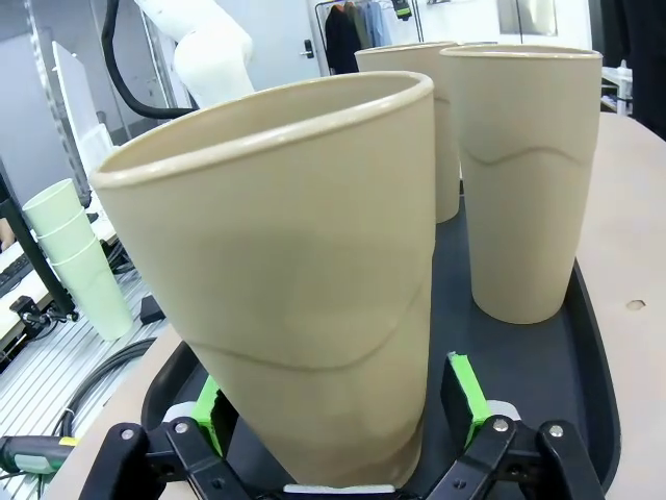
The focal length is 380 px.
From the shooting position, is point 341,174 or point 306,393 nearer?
point 341,174

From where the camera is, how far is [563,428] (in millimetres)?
82

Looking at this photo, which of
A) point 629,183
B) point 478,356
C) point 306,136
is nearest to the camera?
point 306,136

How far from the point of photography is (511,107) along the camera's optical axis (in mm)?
140

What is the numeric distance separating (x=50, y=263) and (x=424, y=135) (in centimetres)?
55.9

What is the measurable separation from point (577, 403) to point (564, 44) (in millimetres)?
4100

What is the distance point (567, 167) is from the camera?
14.9cm

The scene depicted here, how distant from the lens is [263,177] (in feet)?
0.172

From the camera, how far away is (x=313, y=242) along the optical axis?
0.061m

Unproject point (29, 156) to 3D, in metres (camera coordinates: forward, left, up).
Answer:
(2.005, 2.235, 0.746)

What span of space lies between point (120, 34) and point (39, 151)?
4.228 ft

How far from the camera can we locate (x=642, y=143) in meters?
0.442

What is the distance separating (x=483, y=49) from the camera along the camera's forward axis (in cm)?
18.6

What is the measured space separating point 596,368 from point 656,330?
0.073 meters

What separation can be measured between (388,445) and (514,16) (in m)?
4.021

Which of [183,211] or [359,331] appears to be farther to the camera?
[359,331]

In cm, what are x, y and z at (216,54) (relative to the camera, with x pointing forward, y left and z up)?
(52.5, 19.5, 33.0)

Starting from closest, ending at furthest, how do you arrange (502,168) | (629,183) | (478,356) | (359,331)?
(359,331) → (502,168) → (478,356) → (629,183)

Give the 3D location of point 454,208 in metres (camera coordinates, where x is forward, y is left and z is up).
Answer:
(0.328, -0.104, 0.046)

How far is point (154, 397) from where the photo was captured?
0.673ft

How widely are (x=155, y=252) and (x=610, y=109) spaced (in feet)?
10.682

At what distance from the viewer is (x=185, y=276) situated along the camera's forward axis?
2.61 inches
